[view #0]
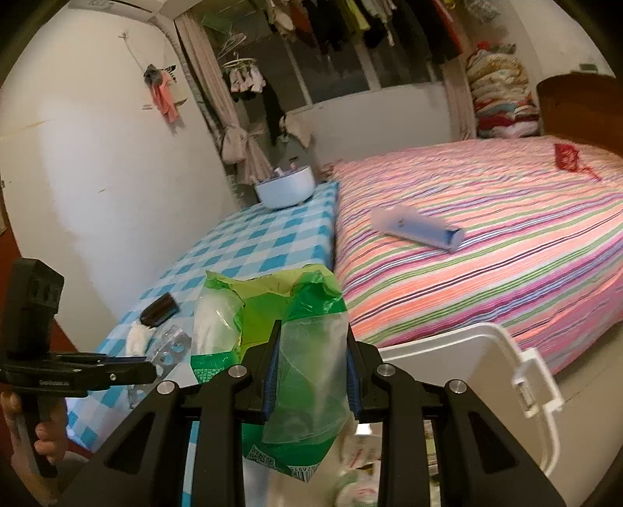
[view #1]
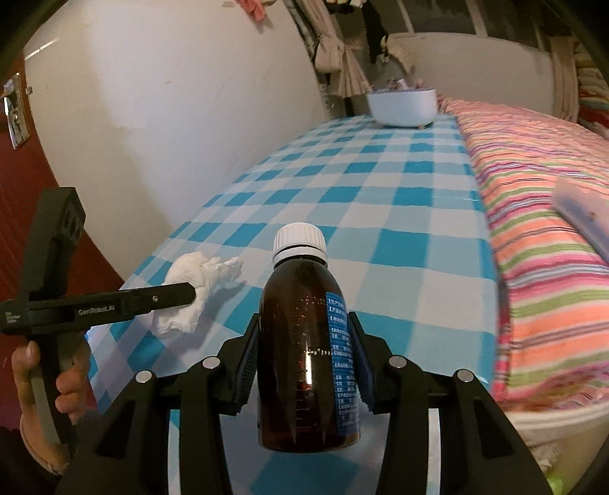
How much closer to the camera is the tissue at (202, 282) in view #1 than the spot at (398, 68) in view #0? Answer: 173.4 centimetres
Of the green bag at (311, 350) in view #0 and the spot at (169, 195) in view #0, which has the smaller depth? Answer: the green bag at (311, 350) in view #0
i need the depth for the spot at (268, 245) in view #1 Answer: around 30.5 centimetres
